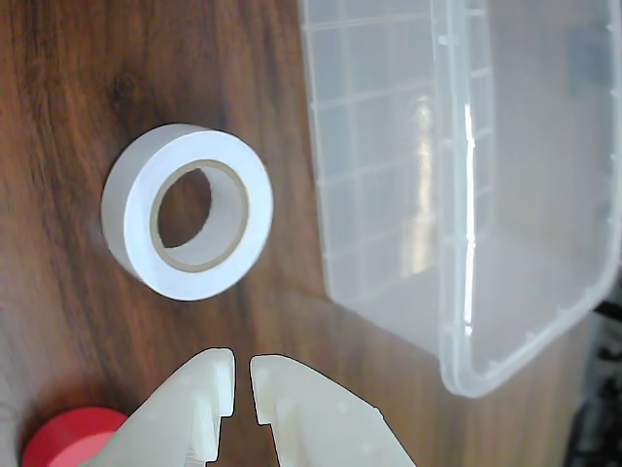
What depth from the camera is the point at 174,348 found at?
17.0 centimetres

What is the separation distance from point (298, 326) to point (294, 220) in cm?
9.4

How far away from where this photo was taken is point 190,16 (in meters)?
0.146

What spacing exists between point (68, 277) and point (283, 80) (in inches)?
7.47

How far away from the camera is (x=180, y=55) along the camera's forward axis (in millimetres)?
147

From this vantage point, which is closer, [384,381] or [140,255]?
[140,255]

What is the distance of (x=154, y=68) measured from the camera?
0.142m

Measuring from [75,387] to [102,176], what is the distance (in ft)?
0.435

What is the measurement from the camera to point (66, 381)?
0.474ft

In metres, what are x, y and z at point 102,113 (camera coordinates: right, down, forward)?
(-0.114, -0.068, 0.134)

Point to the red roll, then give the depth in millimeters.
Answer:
(63,437), 132 millimeters

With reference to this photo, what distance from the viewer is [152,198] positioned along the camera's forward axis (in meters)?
0.129

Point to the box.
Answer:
(457, 244)

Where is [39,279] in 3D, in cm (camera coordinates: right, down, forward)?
(-14.8, 2.6, 13.2)

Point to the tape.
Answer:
[130, 209]

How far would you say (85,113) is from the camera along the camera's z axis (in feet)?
0.430

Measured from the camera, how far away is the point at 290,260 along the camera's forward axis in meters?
0.200

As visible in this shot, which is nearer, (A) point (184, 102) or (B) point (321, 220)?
(A) point (184, 102)

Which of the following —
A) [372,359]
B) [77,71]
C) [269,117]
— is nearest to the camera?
[77,71]

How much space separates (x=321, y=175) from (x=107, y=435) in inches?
8.80
